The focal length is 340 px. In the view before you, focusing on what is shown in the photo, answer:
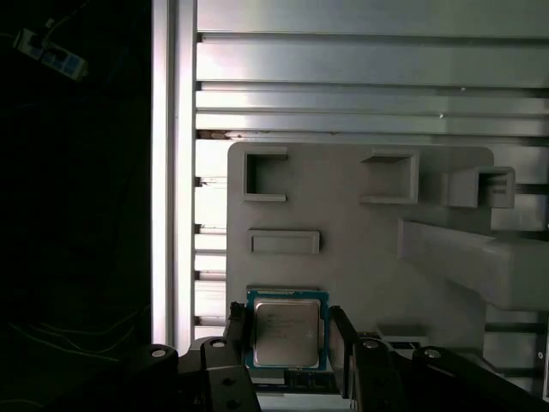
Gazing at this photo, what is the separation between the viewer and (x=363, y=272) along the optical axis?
281 millimetres

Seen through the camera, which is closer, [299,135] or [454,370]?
[454,370]

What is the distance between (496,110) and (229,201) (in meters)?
0.234

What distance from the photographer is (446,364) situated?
10.0 cm

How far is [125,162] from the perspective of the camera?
1125 millimetres

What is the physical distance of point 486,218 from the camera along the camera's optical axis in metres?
0.279

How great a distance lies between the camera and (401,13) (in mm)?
276

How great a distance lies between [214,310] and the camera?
0.962 ft

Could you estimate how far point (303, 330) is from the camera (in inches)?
6.06

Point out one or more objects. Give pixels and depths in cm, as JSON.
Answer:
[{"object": "cpu", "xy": [287, 330], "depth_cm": 15.4}]

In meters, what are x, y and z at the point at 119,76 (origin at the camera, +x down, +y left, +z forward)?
(-0.446, 0.503, 1.107)

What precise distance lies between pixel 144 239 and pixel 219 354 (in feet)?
3.668

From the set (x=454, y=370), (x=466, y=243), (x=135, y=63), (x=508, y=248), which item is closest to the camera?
(x=454, y=370)

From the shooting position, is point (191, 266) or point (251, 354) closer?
point (251, 354)

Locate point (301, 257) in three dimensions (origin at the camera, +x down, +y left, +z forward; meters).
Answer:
(0.037, -0.024, 0.281)

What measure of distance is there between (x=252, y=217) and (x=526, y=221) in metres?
0.231

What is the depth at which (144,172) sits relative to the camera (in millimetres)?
1129

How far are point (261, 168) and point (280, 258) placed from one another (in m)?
0.076
